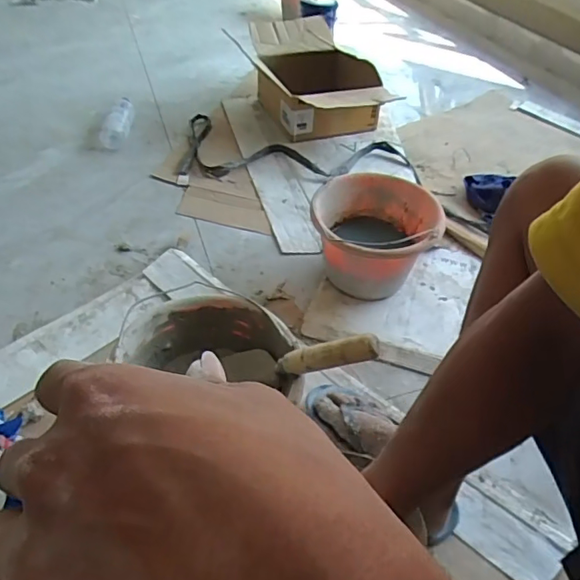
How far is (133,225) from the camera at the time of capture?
1.092 metres

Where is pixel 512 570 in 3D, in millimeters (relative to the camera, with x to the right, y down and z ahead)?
(274, 345, 620)

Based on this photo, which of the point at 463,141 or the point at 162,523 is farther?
the point at 463,141

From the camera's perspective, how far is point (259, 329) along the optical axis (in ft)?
2.343

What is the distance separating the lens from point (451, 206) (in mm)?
1178

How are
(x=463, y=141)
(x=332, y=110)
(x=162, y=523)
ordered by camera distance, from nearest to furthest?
(x=162, y=523) → (x=332, y=110) → (x=463, y=141)

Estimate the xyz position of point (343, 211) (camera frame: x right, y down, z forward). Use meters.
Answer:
(0.107, -0.157, 0.997)

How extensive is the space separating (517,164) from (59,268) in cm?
116.8

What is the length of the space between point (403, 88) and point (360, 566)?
6.608ft

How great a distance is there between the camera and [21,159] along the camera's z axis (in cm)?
128.4

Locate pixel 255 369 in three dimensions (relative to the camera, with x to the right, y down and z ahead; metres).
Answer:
(-0.047, 0.106, 0.683)

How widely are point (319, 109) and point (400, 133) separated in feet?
0.986

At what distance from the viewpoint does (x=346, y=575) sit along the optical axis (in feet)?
0.323

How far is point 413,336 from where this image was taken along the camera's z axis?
88.0cm

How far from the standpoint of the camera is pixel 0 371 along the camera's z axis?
2.552ft

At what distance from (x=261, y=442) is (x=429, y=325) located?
0.828 metres

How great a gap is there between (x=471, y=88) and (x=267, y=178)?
3.369ft

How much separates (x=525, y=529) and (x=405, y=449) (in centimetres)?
38.9

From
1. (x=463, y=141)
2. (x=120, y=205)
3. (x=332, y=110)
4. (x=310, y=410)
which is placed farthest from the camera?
(x=463, y=141)

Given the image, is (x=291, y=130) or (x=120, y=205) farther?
(x=291, y=130)

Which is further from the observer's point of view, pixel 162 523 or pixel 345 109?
pixel 345 109

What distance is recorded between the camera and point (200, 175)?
1238mm

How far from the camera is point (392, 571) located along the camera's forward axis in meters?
0.100
